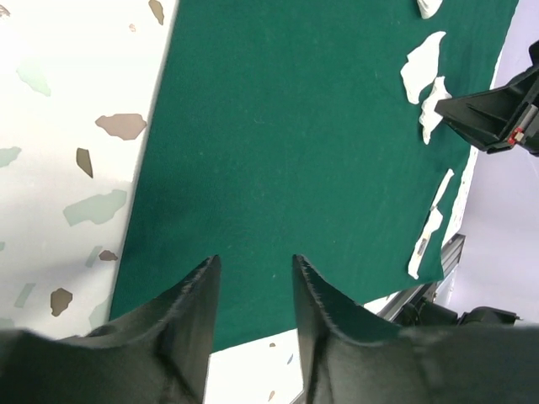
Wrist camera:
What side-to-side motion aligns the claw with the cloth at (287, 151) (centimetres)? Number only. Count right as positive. 1.7
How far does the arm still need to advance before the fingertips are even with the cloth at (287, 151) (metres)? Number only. 0.093
